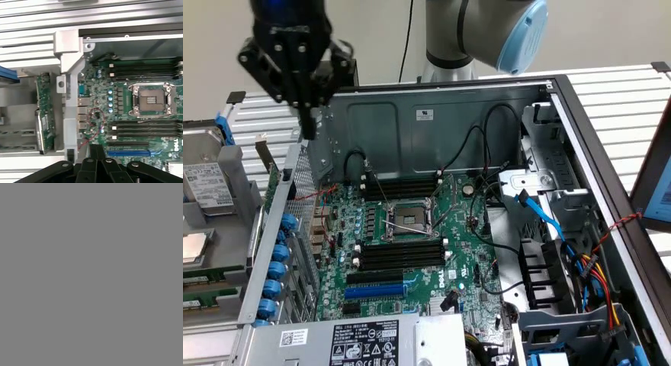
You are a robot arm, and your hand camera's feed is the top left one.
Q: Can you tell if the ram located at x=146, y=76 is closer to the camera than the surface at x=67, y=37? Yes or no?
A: No
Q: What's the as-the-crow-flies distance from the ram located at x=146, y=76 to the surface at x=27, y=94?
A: 28.2 centimetres
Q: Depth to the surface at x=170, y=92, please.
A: 33.7 centimetres
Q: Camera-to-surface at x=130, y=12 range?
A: 36.9 centimetres
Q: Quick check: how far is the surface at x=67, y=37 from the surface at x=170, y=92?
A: 25.8 centimetres
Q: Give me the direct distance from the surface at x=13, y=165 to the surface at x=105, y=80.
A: 31.6 centimetres
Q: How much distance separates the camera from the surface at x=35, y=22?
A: 38.4 centimetres
